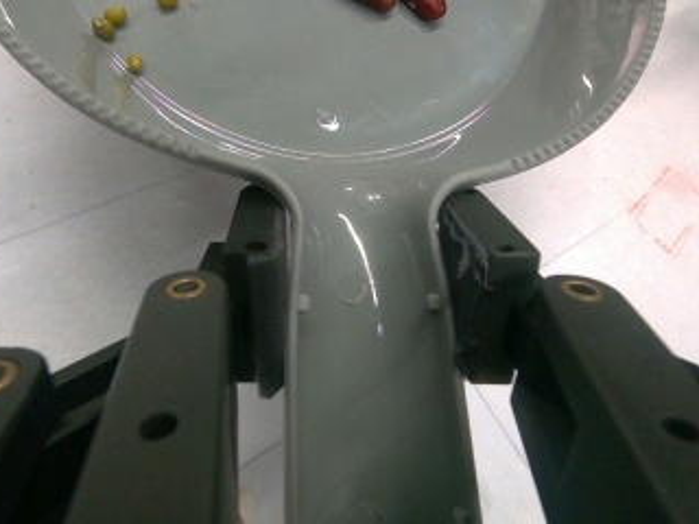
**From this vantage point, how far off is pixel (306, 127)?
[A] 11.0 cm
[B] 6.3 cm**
[A] 11.0 cm

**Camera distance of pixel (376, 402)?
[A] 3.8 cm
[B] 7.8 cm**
[B] 7.8 cm

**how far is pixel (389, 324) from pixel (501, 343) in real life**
1.9 cm

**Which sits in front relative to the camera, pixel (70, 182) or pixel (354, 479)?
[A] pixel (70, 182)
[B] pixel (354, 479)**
[B] pixel (354, 479)

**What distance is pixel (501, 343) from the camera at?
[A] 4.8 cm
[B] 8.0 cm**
[B] 8.0 cm

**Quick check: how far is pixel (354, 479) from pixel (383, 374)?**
1.7 cm

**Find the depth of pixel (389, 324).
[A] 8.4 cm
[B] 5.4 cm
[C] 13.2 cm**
[A] 8.4 cm

